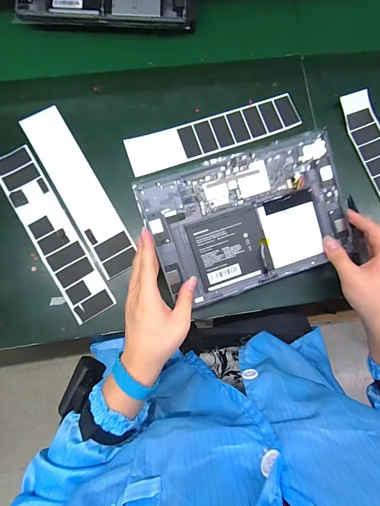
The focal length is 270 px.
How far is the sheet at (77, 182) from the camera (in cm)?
40.0
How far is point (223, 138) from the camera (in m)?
0.417
